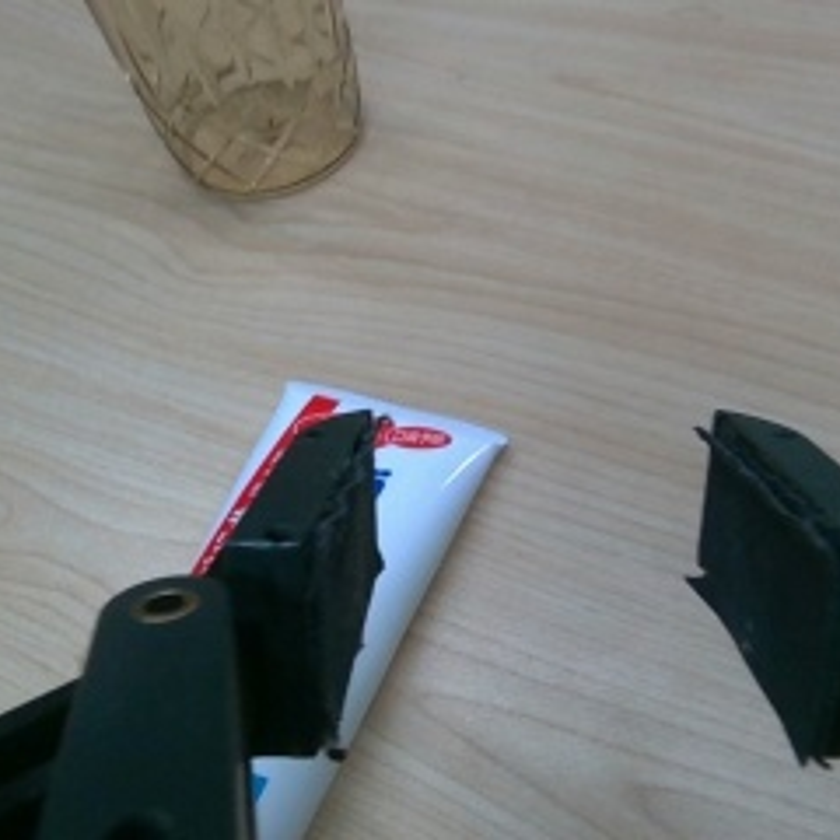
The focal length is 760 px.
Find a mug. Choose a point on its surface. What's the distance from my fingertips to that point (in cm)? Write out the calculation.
Where the fingertips would meet: pixel (538, 463), depth ≈ 11.2 cm
Mug: pixel (236, 85), depth ≈ 23.5 cm
Ahead = object depth − fingertip depth = 23.5 − 11.2 = 12.3 cm
Right of the fingertips ≈ -8.4 cm
Down from the fingertips ≈ -11.0 cm
Total distance = √(ahead² + right² + down²) = √(12.3² + (-8.4)² + (-11.0)²) = 18.5 cm
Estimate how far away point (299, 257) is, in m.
0.247
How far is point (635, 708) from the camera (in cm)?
16.4
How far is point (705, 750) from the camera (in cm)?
15.8
